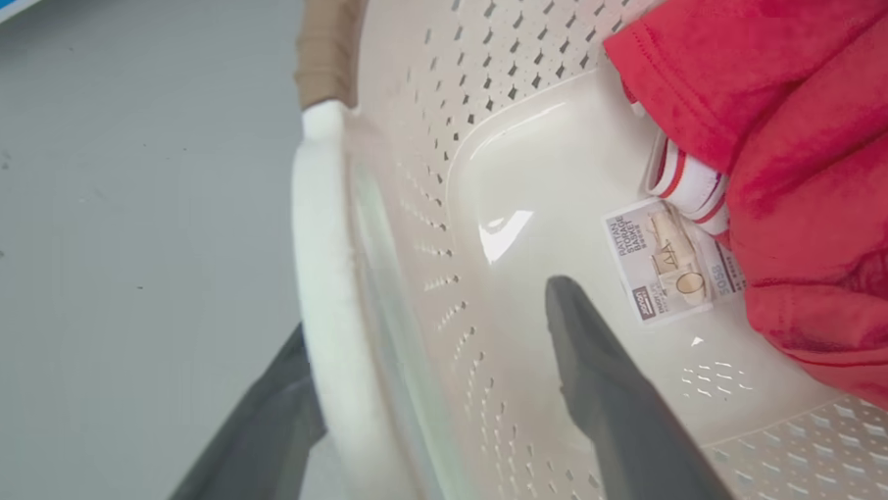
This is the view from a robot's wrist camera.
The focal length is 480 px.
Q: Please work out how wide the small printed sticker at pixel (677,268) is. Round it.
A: 5 cm.
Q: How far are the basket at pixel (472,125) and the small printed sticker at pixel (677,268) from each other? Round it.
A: 13 cm.
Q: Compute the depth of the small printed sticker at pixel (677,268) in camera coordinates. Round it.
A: 26 cm.
